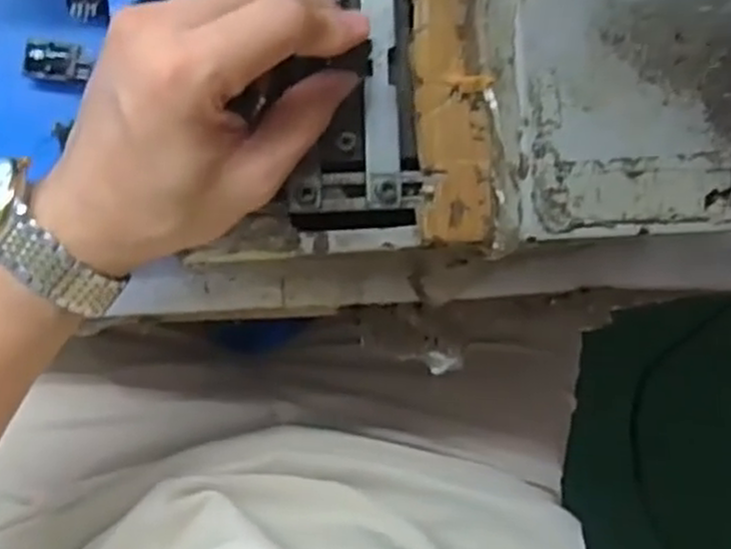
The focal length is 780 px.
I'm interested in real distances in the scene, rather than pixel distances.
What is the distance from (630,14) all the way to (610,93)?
0.04 meters

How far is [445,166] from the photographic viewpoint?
0.34m

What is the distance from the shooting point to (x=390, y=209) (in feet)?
1.10

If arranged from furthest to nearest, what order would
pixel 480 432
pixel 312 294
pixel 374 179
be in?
pixel 480 432 > pixel 312 294 > pixel 374 179

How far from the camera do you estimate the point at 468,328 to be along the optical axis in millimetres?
440

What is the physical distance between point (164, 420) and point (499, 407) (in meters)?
0.22

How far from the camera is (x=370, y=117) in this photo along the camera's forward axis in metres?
0.33

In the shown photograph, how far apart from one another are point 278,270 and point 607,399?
1.408ft

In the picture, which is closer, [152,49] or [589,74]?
[152,49]

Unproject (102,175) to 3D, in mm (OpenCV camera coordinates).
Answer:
(-96, -36, 277)

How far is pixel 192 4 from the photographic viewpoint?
26.3 cm

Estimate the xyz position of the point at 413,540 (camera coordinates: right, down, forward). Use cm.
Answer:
(2.4, 13.8, 43.2)

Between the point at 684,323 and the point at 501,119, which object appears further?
the point at 684,323

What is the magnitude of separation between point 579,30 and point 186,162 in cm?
17.5

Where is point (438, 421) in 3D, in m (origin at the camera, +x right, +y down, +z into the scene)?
(0.047, 0.096, 0.539)

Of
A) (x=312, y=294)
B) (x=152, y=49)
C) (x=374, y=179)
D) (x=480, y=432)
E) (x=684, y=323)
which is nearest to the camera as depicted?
(x=152, y=49)

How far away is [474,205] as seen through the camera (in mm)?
343

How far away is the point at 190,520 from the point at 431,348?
154 mm

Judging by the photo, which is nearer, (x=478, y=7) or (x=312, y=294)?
(x=478, y=7)

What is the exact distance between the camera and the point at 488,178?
0.34 m

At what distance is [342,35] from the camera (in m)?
0.28

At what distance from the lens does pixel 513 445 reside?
54.3cm

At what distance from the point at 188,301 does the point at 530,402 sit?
242mm
